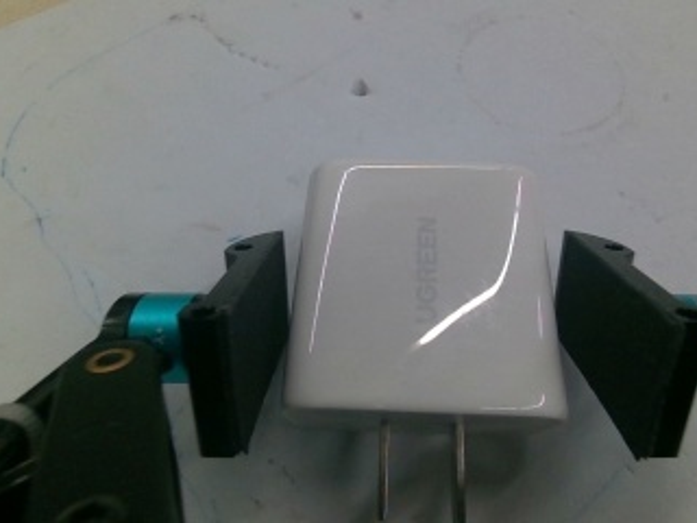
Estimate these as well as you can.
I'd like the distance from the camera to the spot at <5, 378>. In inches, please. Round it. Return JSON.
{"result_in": 4}
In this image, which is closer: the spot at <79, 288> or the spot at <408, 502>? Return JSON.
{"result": "spot at <408, 502>"}
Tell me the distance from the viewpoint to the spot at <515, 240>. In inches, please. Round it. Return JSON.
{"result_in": 3}
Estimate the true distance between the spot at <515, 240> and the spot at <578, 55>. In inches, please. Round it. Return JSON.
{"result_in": 4}
